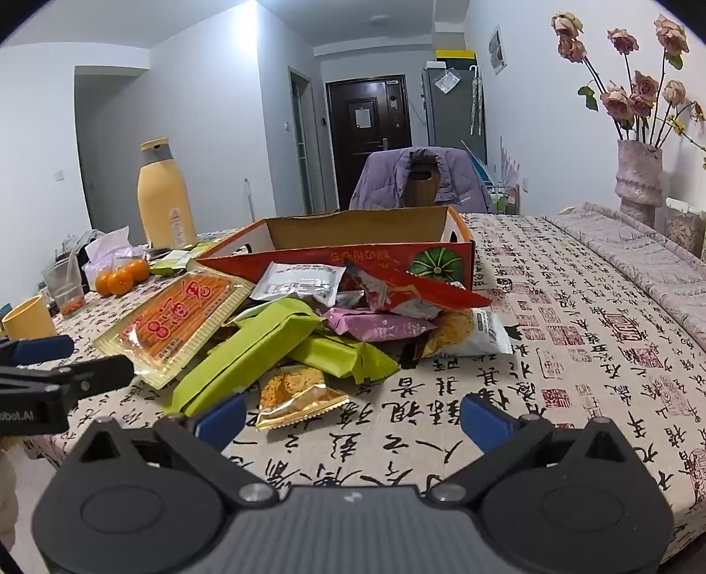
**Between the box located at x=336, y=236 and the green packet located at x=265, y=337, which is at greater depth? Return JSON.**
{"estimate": "box"}

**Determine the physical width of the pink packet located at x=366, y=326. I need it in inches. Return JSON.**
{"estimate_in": 0.9}

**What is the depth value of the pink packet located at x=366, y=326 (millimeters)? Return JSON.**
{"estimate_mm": 248}

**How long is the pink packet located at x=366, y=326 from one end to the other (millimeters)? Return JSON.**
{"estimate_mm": 84}

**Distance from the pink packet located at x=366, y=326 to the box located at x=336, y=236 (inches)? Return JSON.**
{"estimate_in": 13.6}

